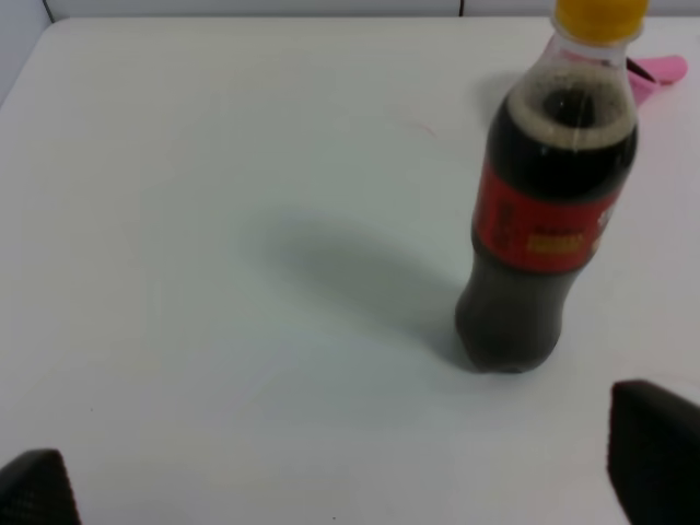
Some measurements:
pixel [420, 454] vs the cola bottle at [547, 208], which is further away Pixel [420, 454].
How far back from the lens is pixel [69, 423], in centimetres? 37.0 centimetres.
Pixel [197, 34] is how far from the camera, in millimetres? 634 millimetres.
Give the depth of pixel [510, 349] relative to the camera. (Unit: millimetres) 373 millimetres.
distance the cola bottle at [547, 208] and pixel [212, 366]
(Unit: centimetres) 21.7 centimetres.
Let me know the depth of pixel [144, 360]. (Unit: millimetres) 397 millimetres.
